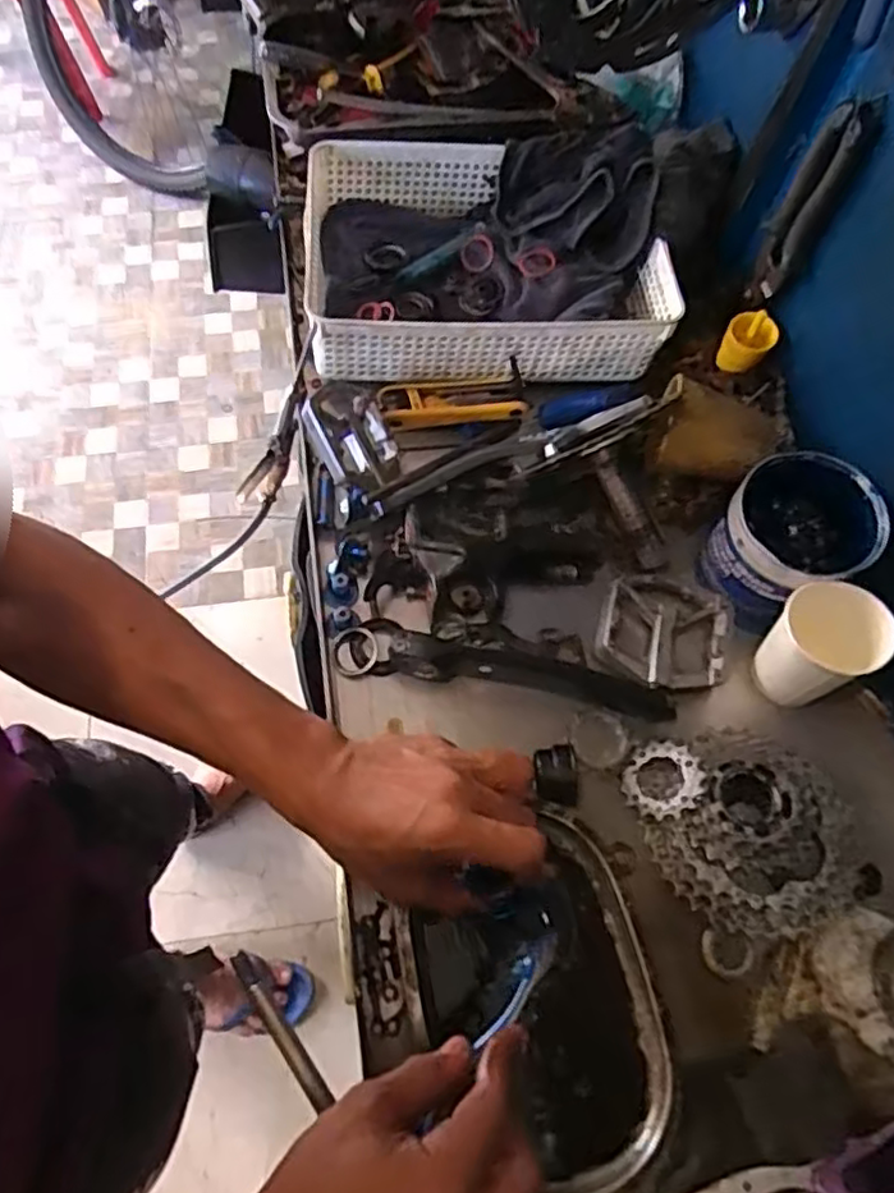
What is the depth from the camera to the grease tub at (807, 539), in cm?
59.4
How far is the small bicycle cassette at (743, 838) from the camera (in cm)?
53.0
